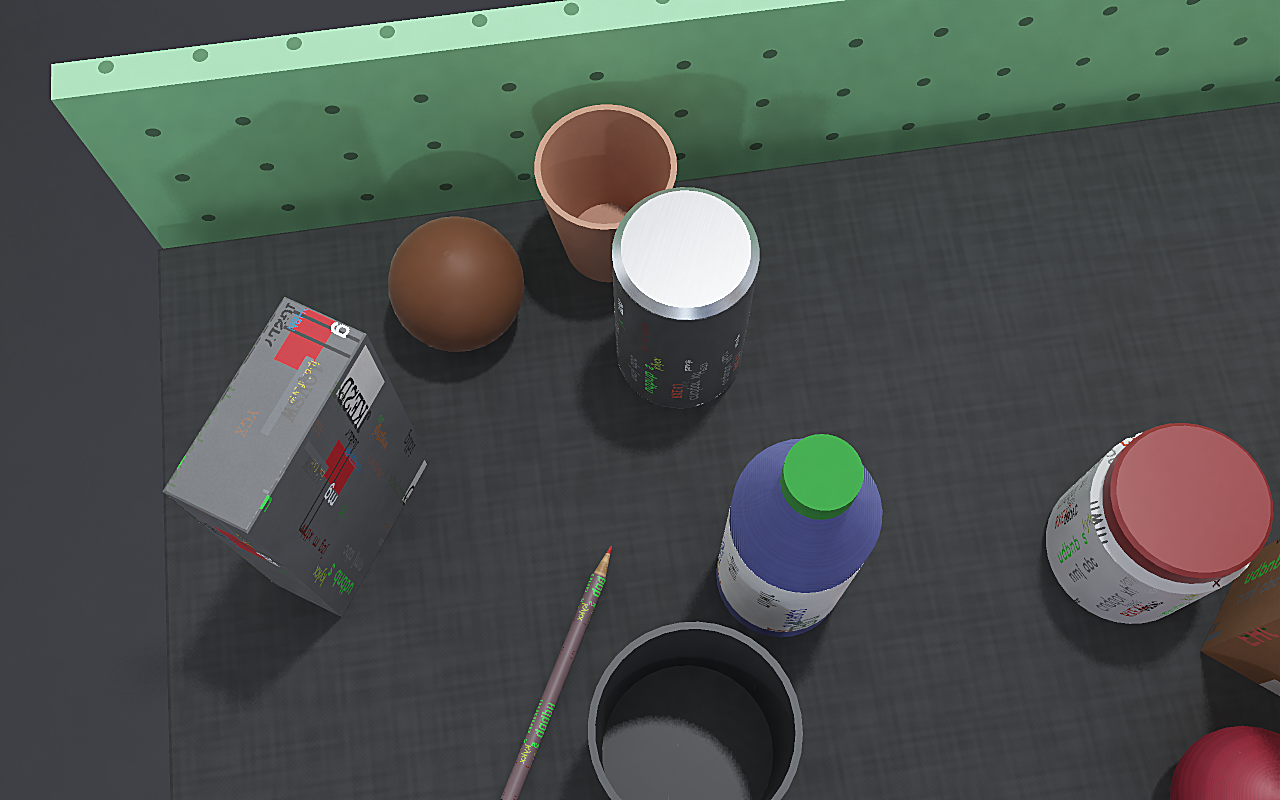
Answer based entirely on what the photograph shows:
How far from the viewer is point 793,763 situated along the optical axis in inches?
20.75

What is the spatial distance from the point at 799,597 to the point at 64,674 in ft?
4.122

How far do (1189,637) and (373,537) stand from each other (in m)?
0.403

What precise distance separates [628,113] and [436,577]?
0.250 metres

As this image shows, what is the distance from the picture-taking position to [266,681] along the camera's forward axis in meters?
0.639

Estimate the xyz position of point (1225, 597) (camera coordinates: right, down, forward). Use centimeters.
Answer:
(29.0, 9.8, 65.2)

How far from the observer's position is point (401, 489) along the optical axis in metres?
0.653

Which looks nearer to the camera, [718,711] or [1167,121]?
[718,711]

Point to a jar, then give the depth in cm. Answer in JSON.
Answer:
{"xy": [1159, 523], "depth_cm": 56.7}

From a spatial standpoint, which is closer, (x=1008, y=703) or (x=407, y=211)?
(x=1008, y=703)

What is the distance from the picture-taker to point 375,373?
0.550 meters

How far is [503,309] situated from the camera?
656mm

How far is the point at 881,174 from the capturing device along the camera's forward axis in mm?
735

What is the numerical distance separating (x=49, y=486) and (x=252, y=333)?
106.6 cm

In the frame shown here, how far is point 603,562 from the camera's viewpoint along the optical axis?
0.653 meters

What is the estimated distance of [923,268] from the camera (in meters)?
0.715

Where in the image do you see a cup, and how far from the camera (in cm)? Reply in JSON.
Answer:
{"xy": [600, 178], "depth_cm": 70.4}

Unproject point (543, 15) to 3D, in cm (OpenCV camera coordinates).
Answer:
(-4.7, -18.6, 63.7)

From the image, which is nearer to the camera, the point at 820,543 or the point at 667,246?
the point at 820,543
